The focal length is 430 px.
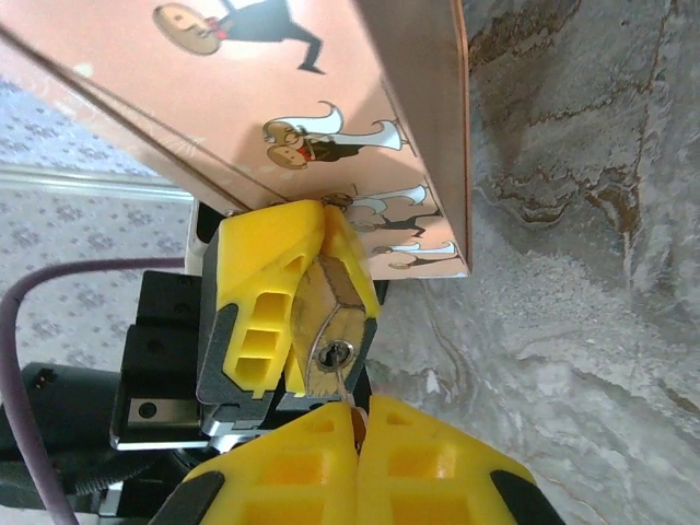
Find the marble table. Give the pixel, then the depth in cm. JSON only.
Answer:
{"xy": [591, 273], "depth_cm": 18.5}

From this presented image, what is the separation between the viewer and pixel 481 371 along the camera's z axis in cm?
26.3

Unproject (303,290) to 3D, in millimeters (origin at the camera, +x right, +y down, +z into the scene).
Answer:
(-14, 8, 121)

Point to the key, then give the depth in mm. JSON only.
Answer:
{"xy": [359, 422], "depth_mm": 80}

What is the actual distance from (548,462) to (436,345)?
0.128 meters

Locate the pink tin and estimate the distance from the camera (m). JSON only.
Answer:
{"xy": [328, 98], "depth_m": 0.094}

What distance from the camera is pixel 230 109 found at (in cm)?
9.7

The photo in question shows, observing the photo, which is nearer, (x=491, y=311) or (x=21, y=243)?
(x=491, y=311)

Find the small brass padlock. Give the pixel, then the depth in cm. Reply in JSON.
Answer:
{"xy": [326, 328], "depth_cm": 10.5}

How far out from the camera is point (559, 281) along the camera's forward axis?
0.203 meters

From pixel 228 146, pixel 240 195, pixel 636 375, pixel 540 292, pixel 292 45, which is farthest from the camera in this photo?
pixel 540 292

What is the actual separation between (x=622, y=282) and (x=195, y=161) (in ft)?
0.537

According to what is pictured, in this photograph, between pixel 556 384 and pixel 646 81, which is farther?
pixel 556 384

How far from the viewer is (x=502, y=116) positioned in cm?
25.5

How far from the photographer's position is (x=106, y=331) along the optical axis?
0.796m

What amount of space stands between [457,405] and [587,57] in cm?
21.6

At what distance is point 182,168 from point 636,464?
0.190 meters

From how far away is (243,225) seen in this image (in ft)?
0.438

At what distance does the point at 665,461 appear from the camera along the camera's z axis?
0.149m

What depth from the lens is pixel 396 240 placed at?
0.174m

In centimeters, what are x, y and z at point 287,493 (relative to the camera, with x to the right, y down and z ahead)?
(-0.9, 3.2, 5.9)
